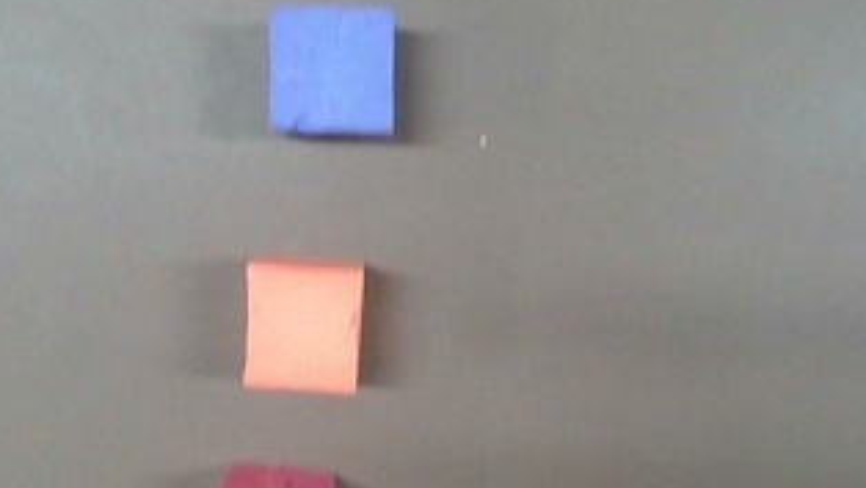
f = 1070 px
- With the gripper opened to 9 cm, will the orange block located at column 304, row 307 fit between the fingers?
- Yes
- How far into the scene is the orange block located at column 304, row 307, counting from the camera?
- 548 mm
